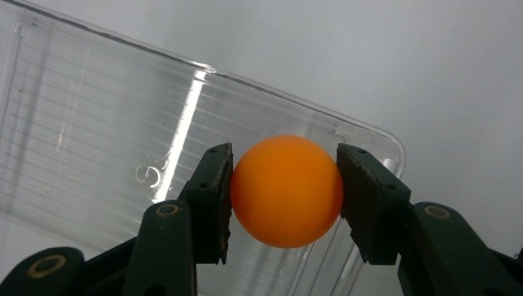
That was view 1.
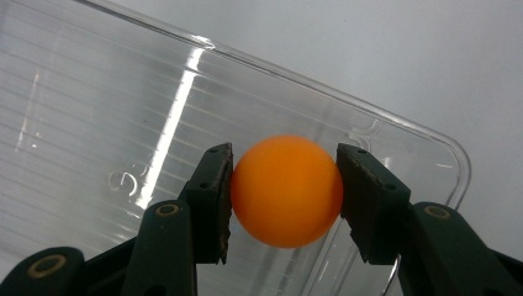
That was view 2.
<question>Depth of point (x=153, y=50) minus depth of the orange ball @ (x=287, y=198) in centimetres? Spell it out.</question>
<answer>Eight centimetres</answer>
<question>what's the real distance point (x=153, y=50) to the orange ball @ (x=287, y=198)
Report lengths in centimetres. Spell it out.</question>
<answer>Thirteen centimetres</answer>
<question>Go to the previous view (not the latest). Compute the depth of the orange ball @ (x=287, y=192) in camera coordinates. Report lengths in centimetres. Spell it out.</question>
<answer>Seven centimetres</answer>
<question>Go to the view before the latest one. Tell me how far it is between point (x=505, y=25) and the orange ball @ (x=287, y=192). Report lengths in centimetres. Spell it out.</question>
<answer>Eighteen centimetres</answer>
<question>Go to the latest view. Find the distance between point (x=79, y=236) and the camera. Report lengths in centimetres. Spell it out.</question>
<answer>Seventeen centimetres</answer>
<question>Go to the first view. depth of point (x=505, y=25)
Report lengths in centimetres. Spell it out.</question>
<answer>Sixteen centimetres</answer>
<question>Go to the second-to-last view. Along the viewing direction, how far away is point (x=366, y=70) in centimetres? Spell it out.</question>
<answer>Seventeen centimetres</answer>
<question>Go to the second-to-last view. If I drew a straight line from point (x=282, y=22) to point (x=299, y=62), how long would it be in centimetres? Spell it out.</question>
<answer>Three centimetres</answer>
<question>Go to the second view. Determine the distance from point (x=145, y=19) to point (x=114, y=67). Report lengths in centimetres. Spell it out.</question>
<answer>Three centimetres</answer>
